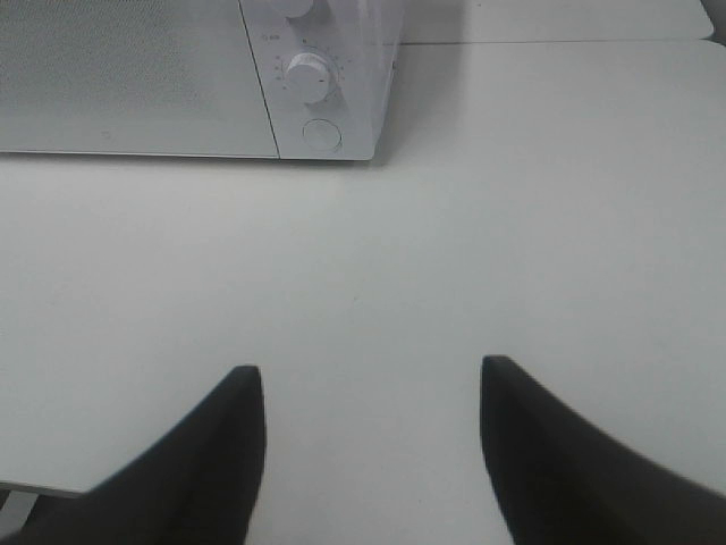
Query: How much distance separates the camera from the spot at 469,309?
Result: 0.431 meters
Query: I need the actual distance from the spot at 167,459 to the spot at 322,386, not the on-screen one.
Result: 0.324 meters
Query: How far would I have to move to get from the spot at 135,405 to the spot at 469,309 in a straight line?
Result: 0.250 meters
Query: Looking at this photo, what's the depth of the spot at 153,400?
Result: 0.401 meters
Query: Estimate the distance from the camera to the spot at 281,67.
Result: 0.470 meters
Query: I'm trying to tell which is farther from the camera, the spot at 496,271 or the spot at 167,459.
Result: the spot at 496,271
